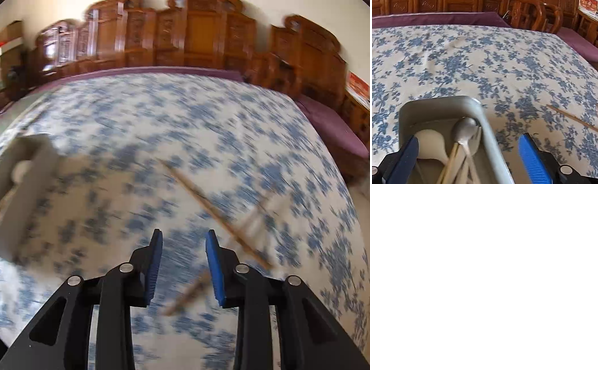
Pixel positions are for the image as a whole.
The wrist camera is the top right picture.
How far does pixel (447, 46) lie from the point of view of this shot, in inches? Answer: About 19.3 in
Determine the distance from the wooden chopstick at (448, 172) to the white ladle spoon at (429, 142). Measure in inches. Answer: About 2.0 in
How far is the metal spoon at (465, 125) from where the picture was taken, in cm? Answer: About 25.9 cm
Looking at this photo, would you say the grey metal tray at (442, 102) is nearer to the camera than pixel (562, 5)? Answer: Yes
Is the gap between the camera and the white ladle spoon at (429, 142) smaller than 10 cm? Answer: No
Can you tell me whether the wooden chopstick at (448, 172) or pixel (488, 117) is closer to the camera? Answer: The wooden chopstick at (448, 172)
